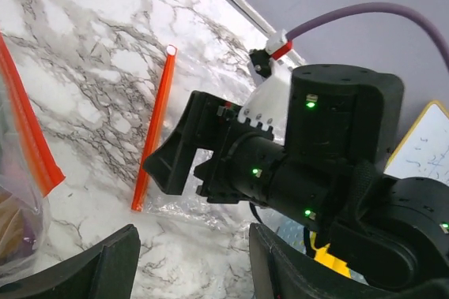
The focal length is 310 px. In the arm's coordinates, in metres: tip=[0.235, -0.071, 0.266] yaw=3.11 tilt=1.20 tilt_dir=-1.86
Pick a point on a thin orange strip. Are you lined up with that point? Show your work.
Thin orange strip: at (164, 89)
Going straight down, the gripper lands at: (81, 253)
Gap right in the picture ≈ 0.091 m
Gap up in the picture ≈ 0.239 m
Picture right, in the arm's axes = (cos(yaw), sin(yaw)) = (cos(3.11), sin(3.11)) = (-1.000, 0.032)
Picture up, in the arm's axes = (-sin(yaw), cos(yaw)) = (-0.032, -1.000)
Move = gap right × picture right + gap up × picture up = 0.091 × (-1.000, 0.032) + 0.239 × (-0.032, -1.000) = (-0.099, -0.236) m
Goal = tip + move = (0.235, -0.071) + (-0.099, -0.236) = (0.136, -0.307) m
Length of the move = √((-0.099)² + (-0.236)²) = 0.256 m
Lined up (within 0.02 m)? 0.256 ≥ 0.02, so no
